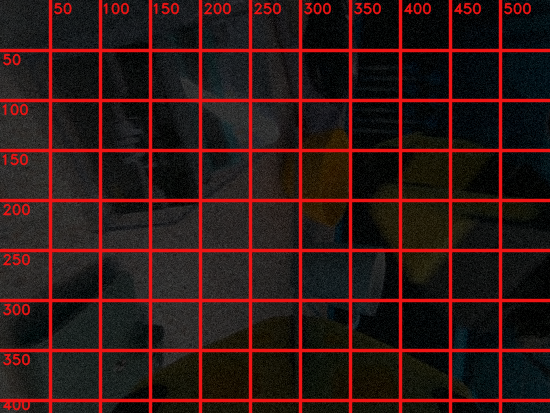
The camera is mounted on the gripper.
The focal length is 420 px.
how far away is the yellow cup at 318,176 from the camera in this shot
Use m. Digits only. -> 0.421
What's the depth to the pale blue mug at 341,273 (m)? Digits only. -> 0.492
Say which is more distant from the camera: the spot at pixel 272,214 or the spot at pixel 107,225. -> spot at pixel 272,214
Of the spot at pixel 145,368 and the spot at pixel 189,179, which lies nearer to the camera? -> spot at pixel 189,179
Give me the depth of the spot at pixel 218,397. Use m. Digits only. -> 0.073
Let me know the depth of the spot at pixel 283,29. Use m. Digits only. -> 0.416
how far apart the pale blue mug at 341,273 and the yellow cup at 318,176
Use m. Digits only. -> 0.135
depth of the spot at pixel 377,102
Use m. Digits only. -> 0.719
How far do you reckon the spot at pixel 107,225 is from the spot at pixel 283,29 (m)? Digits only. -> 0.275
